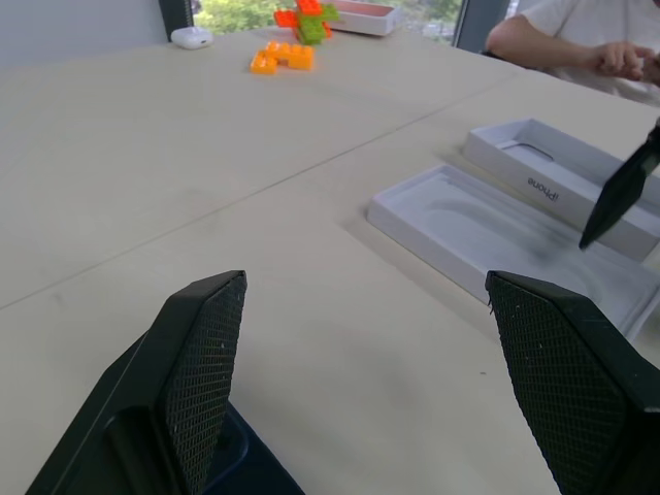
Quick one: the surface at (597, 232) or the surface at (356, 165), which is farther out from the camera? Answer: surface at (356, 165)
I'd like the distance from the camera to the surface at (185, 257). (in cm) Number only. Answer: 24.4
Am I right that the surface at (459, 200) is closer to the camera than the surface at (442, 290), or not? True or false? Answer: false
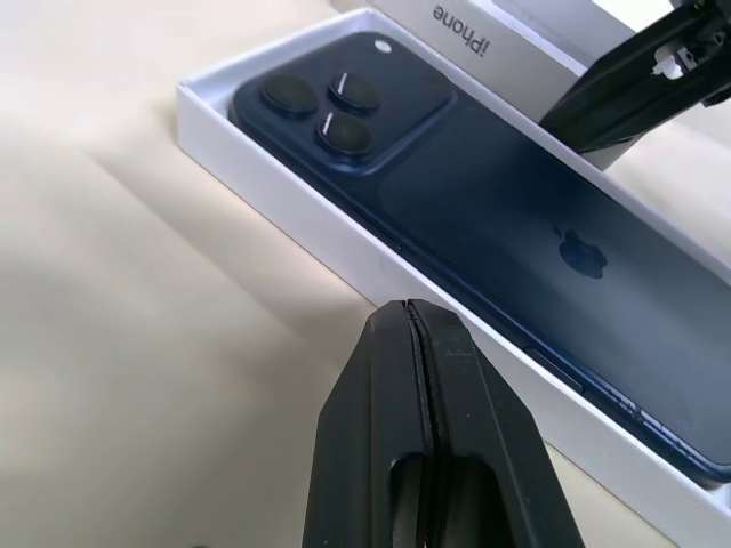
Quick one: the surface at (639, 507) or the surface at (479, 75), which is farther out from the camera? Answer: surface at (479, 75)
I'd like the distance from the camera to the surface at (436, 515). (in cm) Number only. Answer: 6.1
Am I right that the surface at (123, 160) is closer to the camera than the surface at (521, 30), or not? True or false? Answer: true
